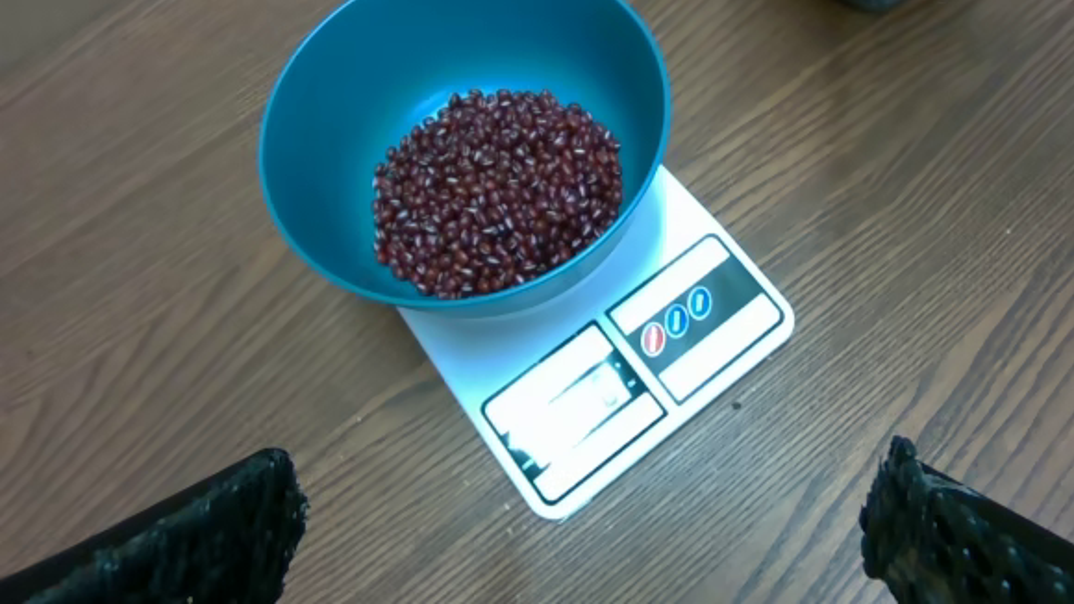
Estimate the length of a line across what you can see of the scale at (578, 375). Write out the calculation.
True size ≈ 15.2 cm
Edges: (473, 421), (734, 241)
Size in pixels = √((734 - 473)² + (421 - 241)²) = 317 px
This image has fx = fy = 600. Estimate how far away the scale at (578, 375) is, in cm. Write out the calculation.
Distance from the camera = focal length × true size / size in pixels = 600 × 15.2 / 317 = 28.8 cm
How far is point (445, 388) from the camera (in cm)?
30.2
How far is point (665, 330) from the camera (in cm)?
28.7
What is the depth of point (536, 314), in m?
0.293
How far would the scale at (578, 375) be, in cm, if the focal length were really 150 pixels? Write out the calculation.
Distance from the camera = focal length × true size / size in pixels = 150 × 15.2 / 317 = 7.2 cm
